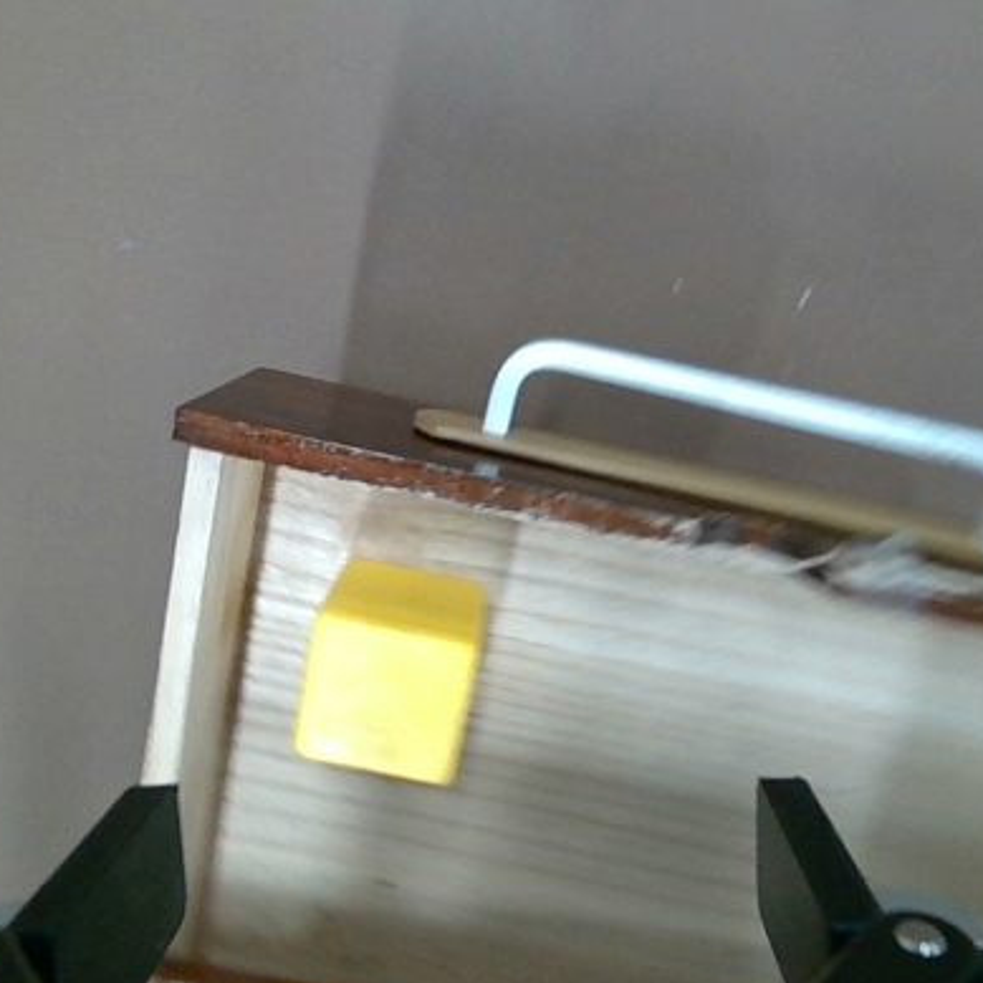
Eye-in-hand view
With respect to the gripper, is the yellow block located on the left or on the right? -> left
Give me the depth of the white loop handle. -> 34.6 cm
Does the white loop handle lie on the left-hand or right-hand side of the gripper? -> right
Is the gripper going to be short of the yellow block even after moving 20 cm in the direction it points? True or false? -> false
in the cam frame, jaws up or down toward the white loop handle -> up
